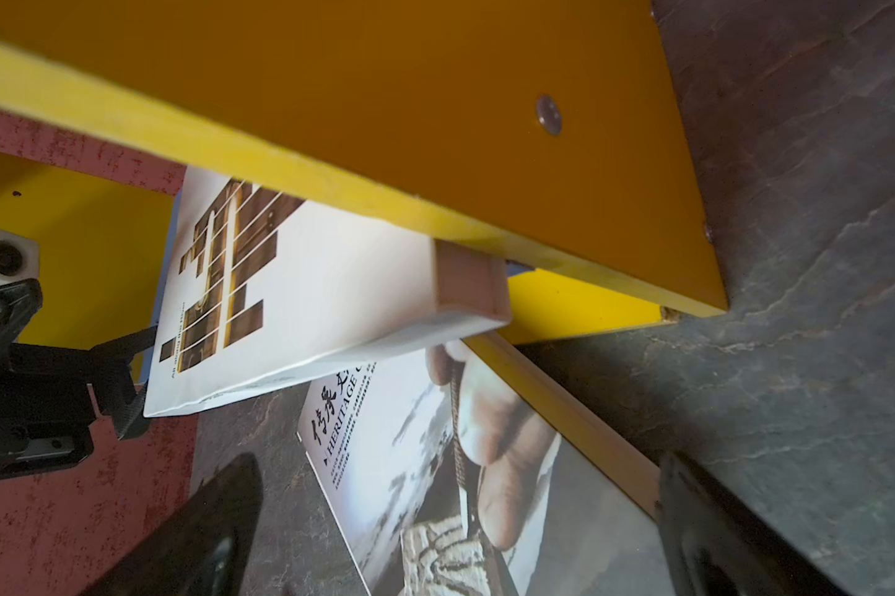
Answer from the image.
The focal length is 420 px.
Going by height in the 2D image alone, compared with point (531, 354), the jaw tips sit lower.
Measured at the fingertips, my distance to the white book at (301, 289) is 67 mm.
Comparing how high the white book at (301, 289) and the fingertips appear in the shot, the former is higher.
